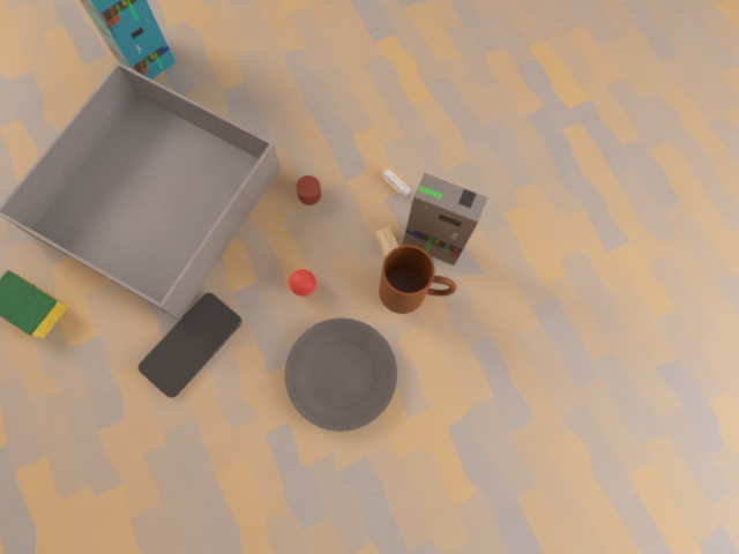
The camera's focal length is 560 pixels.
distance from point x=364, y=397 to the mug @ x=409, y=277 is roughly 18.8 centimeters
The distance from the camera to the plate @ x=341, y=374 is 79.2 centimeters.
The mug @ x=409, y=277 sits 83.6 centimeters from the camera.
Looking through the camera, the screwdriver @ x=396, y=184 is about 86.6 centimeters away.
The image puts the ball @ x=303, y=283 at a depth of 79.3 centimeters.
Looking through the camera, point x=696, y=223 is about 87.7 centimeters away.
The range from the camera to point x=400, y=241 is 85.6 centimeters.
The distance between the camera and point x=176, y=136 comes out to 89.4 centimeters.
